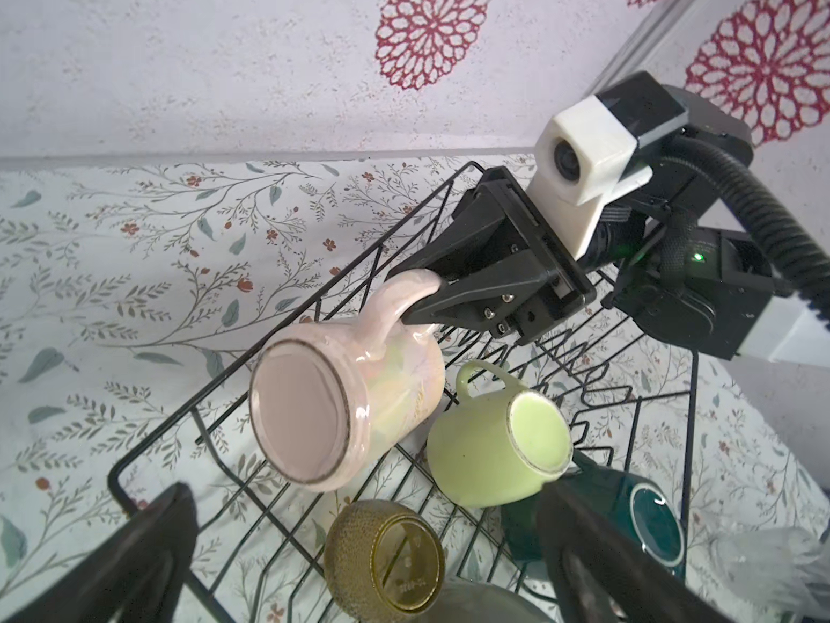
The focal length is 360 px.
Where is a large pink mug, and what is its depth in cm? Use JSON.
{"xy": [347, 382], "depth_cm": 17.5}
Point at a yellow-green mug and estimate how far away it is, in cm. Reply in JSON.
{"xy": [498, 449], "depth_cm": 26.1}
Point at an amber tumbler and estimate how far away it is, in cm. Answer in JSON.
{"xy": [383, 550], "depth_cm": 22.0}
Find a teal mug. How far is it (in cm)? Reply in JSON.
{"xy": [623, 496], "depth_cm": 25.1}
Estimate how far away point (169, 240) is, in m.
0.384
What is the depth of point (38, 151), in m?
0.391
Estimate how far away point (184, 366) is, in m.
0.328
